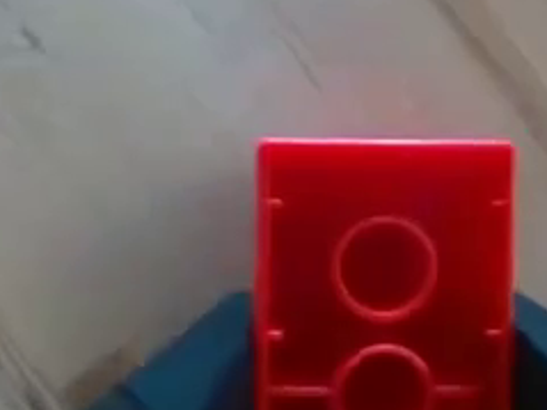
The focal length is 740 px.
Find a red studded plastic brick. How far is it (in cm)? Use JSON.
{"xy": [385, 271], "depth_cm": 9.1}
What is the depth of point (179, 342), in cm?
8.6
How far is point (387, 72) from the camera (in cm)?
11.3
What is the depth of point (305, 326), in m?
0.090
